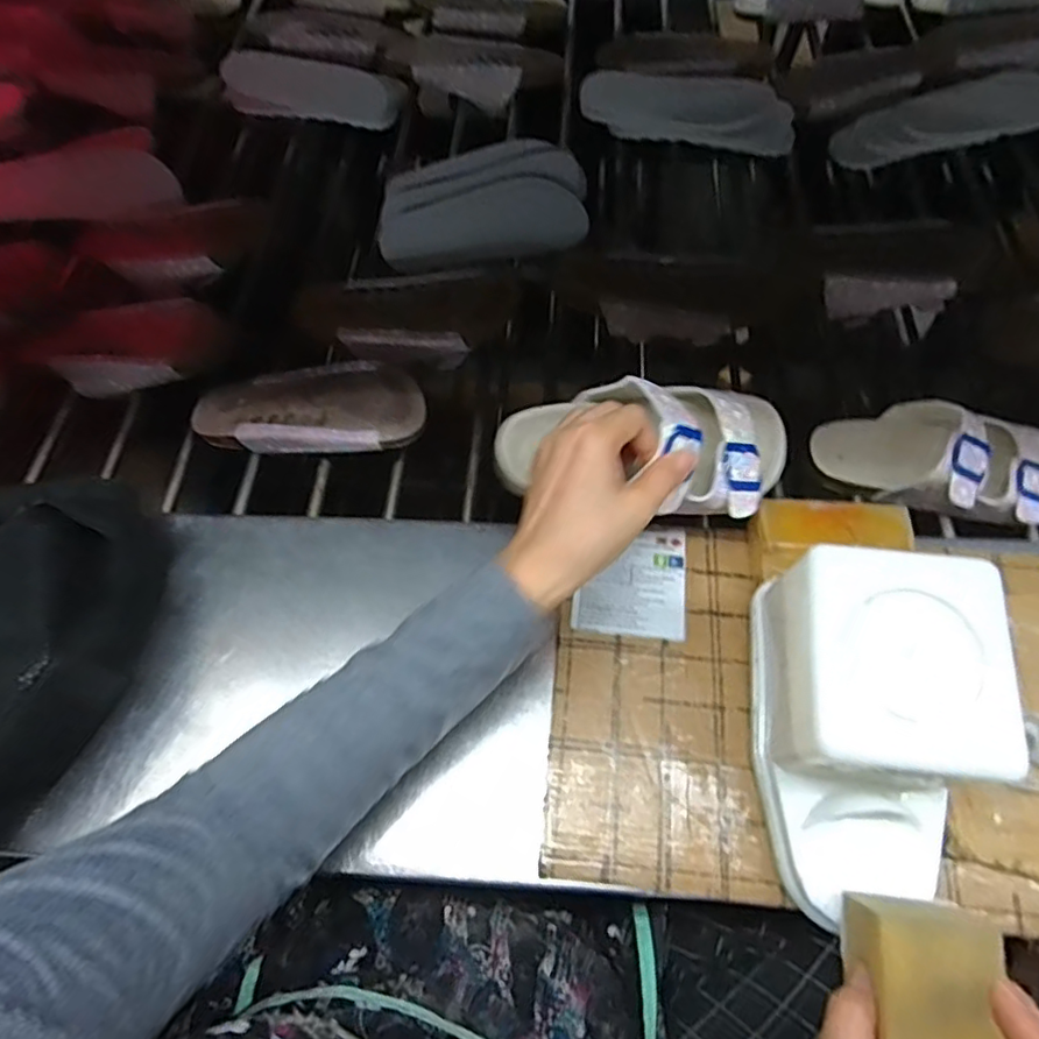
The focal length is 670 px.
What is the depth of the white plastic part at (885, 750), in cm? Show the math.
Edges: (836, 545), (836, 934)
True size ≈ 20.4 cm
Apparent size = 934 − 545 = 389 px
Distance from the camera = focal length × true size / apparent size = 670 × 20.4 / 389 = 35.1 cm
